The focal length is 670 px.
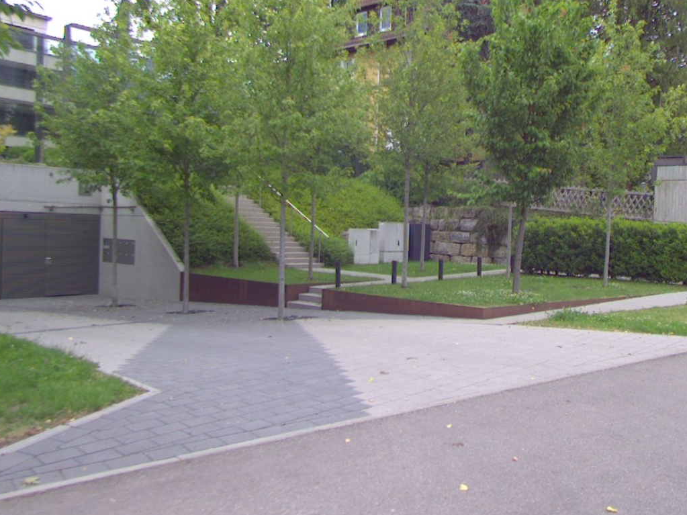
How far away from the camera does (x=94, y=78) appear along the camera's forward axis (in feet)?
52.1

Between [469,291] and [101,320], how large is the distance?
22.8ft

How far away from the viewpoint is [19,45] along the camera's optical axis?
18.2ft

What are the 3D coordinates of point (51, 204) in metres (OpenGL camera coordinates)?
(-8.44, 1.50, -19.98)

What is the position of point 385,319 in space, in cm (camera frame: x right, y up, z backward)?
(69, -96, -1089)

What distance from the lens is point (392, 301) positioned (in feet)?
42.5

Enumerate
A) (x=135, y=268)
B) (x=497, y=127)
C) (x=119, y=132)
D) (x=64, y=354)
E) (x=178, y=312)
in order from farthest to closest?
1. (x=135, y=268)
2. (x=119, y=132)
3. (x=178, y=312)
4. (x=497, y=127)
5. (x=64, y=354)

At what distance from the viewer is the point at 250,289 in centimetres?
1604

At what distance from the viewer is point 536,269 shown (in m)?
20.1

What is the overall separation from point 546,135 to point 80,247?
48.7 ft

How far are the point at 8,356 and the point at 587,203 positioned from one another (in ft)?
66.5

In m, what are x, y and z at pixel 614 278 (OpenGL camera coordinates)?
(7.33, -0.57, -17.57)

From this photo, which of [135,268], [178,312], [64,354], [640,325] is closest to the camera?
[64,354]

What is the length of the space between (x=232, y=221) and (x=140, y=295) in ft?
11.1

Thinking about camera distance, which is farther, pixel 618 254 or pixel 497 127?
pixel 618 254

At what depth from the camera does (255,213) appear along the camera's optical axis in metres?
22.4

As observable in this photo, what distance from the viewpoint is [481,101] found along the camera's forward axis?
40.1 feet

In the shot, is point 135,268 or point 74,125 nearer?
point 74,125

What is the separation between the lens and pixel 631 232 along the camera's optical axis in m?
17.9

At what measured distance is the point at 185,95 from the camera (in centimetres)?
1403

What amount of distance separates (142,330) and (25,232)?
1121cm

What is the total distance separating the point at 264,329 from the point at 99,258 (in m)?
13.0

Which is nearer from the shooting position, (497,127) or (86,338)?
(86,338)
